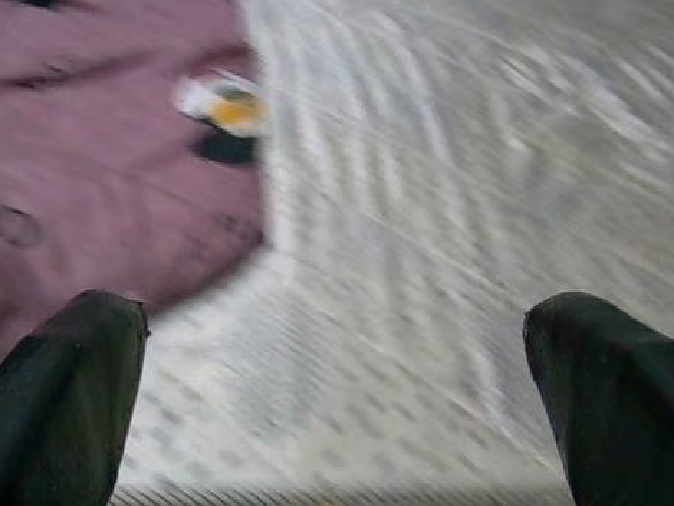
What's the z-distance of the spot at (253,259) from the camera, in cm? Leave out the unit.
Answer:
39.6
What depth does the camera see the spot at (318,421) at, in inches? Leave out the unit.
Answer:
12.4
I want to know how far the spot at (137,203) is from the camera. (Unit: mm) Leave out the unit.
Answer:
362
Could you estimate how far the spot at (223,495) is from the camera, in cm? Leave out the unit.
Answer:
27.9
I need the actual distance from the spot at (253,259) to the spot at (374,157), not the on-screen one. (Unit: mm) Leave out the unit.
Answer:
167
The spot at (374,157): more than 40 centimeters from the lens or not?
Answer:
Yep
